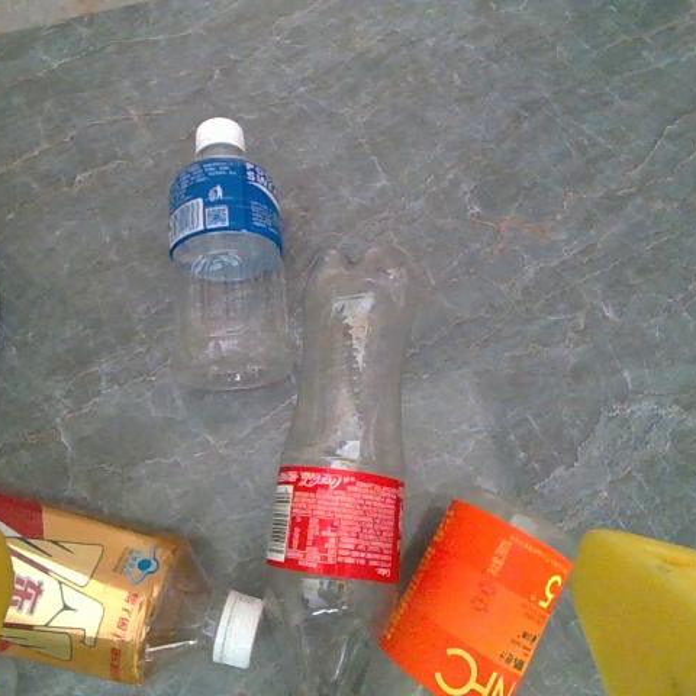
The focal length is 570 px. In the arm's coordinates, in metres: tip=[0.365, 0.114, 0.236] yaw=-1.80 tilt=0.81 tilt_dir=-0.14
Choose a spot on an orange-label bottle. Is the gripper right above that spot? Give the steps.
Orange-label bottle: at (473, 611)
Going straight down, the gripper lands at: (324, 554)
Offset right in the image ≈ 0.061 m
Offset up in the image ≈ -0.023 m
Image right, in the arm's axes = (cos(yaw), sin(yaw)) = (cos(-1.80), sin(-1.80)) = (-0.227, -0.974)
Image up, in the arm's axes = (-sin(yaw), cos(yaw)) = (0.974, -0.227)
Move = offset right * image right + offset up * image up = 0.061 * (-0.227, -0.974) + (-0.023) * (0.974, -0.227) = (-0.036, -0.054) m
New position = tip + move = (0.365, 0.114) + (-0.036, -0.054) = (0.329, 0.060) m
Distance to move = sqrt((-0.036)^2 + (-0.054)^2) = 0.065 m
Lined up (within 0.02 m)? 0.065 >= 0.02, so no
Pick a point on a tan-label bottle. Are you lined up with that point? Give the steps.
Tan-label bottle: at (67, 566)
Going straight down, the gripper lands at: (324, 554)
Offset right in the image ≈ -0.112 m
Offset up in the image ≈ -0.006 m
Image right, in the arm's axes = (cos(yaw), sin(yaw)) = (cos(-1.80), sin(-1.80)) = (-0.227, -0.974)
Image up, in the arm's axes = (-sin(yaw), cos(yaw)) = (0.974, -0.227)
Move = offset right * image right + offset up * image up = -0.112 * (-0.227, -0.974) + (-0.006) * (0.974, -0.227) = (0.020, 0.110) m
New position = tip + move = (0.365, 0.114) + (0.020, 0.110) = (0.385, 0.224) m
Distance to move = sqrt(0.020^2 + 0.110^2) = 0.112 m
Lined up (within 0.02 m)? 0.112 >= 0.02, so no
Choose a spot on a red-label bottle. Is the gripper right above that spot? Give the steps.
Red-label bottle: at (340, 435)
Going straight down, the gripper lands at: (324, 554)
Offset right in the image ≈ 0.008 m
Offset up in the image ≈ 0.051 m
Image right, in the arm's axes = (cos(yaw), sin(yaw)) = (cos(-1.80), sin(-1.80)) = (-0.227, -0.974)
Image up, in the arm's axes = (-sin(yaw), cos(yaw)) = (0.974, -0.227)
Move = offset right * image right + offset up * image up = 0.008 * (-0.227, -0.974) + 0.051 * (0.974, -0.227) = (0.048, -0.019) m
New position = tip + move = (0.365, 0.114) + (0.048, -0.019) = (0.413, 0.095) m
Distance to move = sqrt(0.048^2 + (-0.019)^2) = 0.052 m
Lined up (within 0.02 m)? 0.052 >= 0.02, so no
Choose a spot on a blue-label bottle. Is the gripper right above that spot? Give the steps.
Blue-label bottle: at (226, 268)
Going straight down, the gripper lands at: (324, 554)
Offset right in the image ≈ -0.047 m
Offset up in the image ≈ 0.137 m
Image right, in the arm's axes = (cos(yaw), sin(yaw)) = (cos(-1.80), sin(-1.80)) = (-0.227, -0.974)
Image up, in the arm's axes = (-sin(yaw), cos(yaw)) = (0.974, -0.227)
Move = offset right * image right + offset up * image up = -0.047 * (-0.227, -0.974) + 0.137 * (0.974, -0.227) = (0.144, 0.015) m
New position = tip + move = (0.365, 0.114) + (0.144, 0.015) = (0.509, 0.129) m
Distance to move = sqrt(0.144^2 + 0.015^2) = 0.145 m
Lined up (within 0.02 m)? 0.145 >= 0.02, so no
